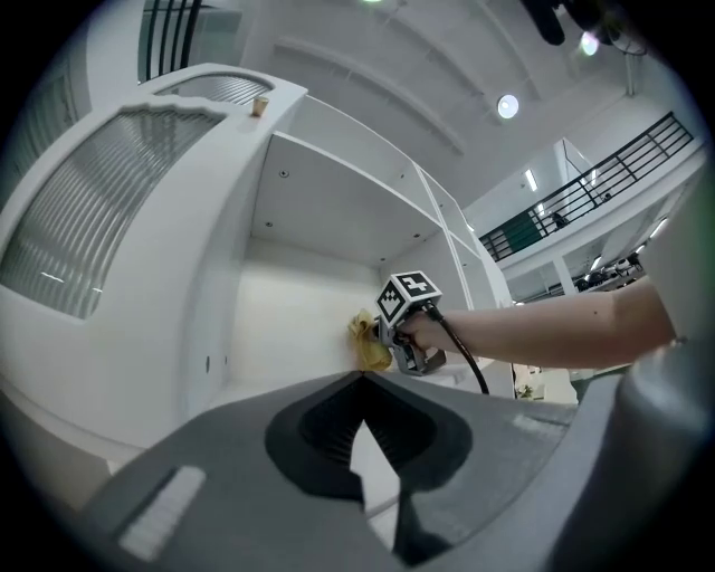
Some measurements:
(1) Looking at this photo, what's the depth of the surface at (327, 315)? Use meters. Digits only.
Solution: 0.391
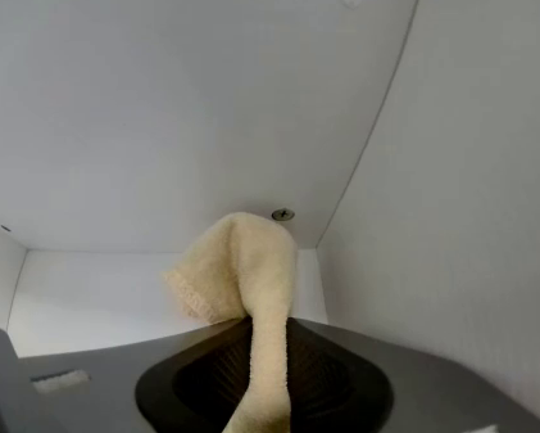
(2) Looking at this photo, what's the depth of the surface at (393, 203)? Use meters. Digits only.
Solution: 0.064
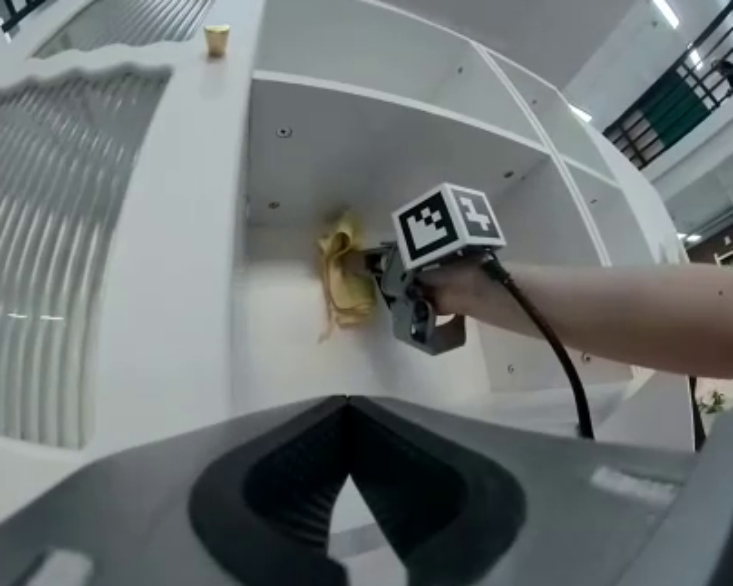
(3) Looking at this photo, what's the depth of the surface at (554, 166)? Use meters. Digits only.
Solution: 0.318
